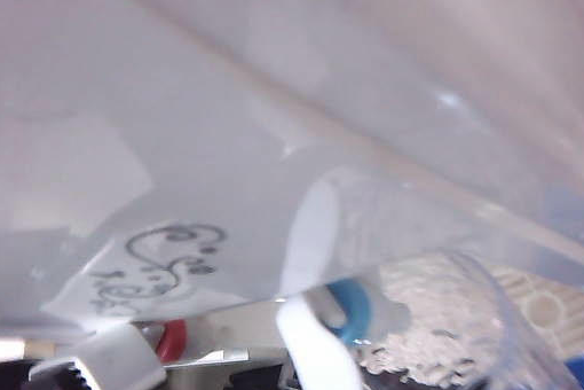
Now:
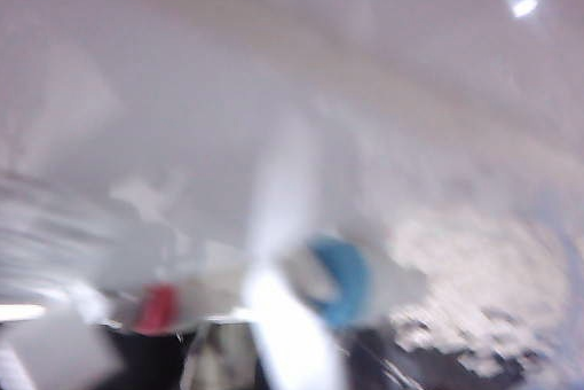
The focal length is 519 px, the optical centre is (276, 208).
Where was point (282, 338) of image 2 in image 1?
[313, 350]
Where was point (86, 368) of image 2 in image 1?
[148, 380]
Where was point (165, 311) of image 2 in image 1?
[177, 342]
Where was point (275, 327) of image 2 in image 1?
[306, 342]
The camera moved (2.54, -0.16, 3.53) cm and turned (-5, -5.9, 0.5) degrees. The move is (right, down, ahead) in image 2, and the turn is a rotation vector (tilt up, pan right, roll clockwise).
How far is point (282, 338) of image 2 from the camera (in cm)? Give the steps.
Same point in image 1: (313, 350)
Lens distortion: small
Corrected for the turn = (313, 350) rotated by (5, 5.9, -0.5) degrees = (367, 303)
Shift in x = 367 - 282 = 85 px
Pixels from centre = 367 - 276 = 91 px
Depth = (focal length * move right - pixels from centre * move ahead) / shift = (519 * 2.54 - 91 * 3.53) / 85 = (1318.26 - 321.23) / 85 = 997.03 / 85 = 11.7 cm
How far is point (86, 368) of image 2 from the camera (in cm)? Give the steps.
Same point in image 1: (148, 380)
Lens distortion: small
Corrected for the turn = (148, 380) rotated by (5, 5.9, -0.5) degrees = (207, 329)
Shift in x = 207 - 86 = 121 px
Pixels from centre = 207 - 276 = -69 px
Depth = (focal length * move right - pixels from centre * move ahead) / shift = (519 * 2.54 - (-69) * 3.53) / 121 = (1318.26 - (-243.57)) / 121 = 1561.83 / 121 = 12.9 cm
